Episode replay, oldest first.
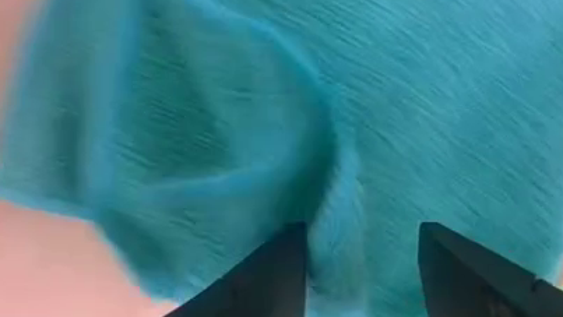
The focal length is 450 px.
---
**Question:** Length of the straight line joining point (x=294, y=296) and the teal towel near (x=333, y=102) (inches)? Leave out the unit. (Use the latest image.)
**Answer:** 2.7

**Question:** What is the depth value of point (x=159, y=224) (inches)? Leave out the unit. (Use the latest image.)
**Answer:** 5.2

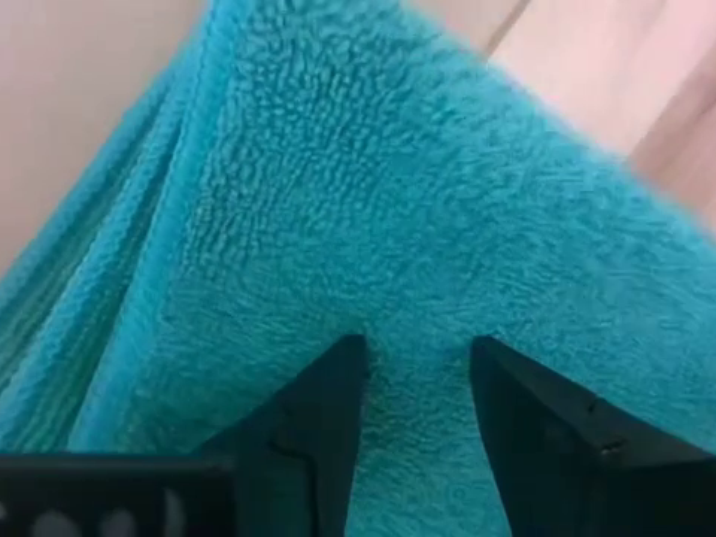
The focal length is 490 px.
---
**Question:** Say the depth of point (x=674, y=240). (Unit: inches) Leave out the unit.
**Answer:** 4.6

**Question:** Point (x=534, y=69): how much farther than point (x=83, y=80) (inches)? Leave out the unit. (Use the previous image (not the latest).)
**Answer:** 1.1

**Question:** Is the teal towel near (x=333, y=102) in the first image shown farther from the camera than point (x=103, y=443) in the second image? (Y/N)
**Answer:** Y.

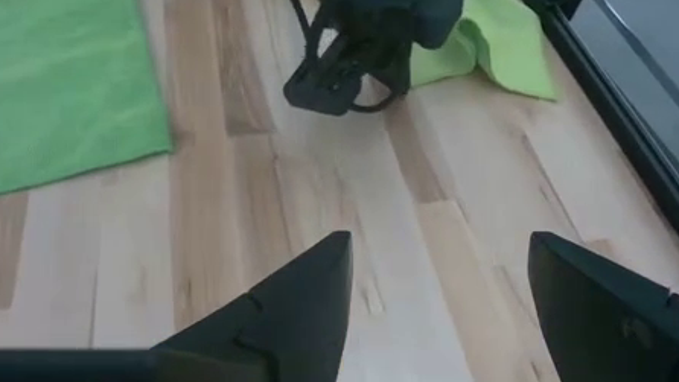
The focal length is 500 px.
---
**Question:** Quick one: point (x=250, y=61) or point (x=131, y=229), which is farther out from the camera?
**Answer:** point (x=250, y=61)

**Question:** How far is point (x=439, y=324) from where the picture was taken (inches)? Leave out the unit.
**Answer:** 13.1

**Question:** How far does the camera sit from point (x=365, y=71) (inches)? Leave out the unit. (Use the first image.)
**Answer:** 5.3

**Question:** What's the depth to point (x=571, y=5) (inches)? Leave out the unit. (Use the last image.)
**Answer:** 22.0

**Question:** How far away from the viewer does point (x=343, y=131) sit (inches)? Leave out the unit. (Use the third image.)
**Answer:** 16.5

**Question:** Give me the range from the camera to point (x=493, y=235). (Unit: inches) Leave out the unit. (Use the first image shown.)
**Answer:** 6.3

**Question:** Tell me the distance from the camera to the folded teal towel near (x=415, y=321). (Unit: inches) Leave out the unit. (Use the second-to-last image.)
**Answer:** 4.4

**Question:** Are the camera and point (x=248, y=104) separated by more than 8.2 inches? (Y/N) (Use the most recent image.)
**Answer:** Y.

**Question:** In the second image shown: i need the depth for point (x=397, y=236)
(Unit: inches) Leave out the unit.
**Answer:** 4.2

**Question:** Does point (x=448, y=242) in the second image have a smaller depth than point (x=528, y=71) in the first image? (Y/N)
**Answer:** Y.

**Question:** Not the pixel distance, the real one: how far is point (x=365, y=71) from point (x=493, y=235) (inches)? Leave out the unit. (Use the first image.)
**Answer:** 3.2

